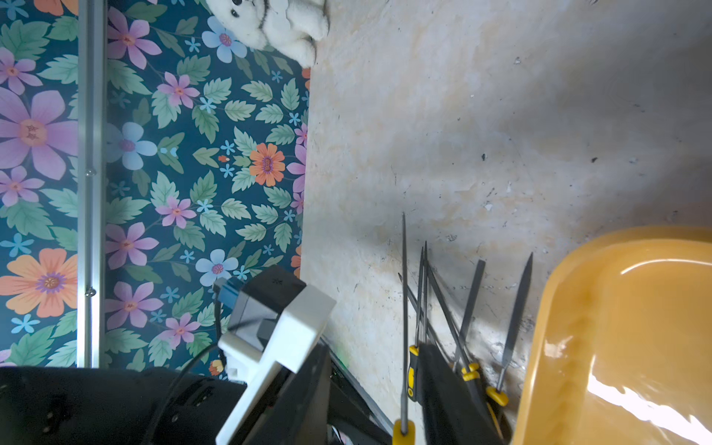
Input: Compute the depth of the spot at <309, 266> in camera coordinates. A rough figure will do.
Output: around 23 inches
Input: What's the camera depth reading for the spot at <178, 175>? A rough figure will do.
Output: around 21 inches
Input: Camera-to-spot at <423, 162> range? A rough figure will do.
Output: around 12 inches
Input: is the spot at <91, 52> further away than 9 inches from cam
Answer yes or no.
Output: yes
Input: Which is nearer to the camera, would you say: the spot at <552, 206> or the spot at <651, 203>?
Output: the spot at <651, 203>
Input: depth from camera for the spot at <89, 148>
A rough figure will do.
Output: around 17 inches
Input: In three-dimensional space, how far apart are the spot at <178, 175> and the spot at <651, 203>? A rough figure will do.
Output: around 28 inches
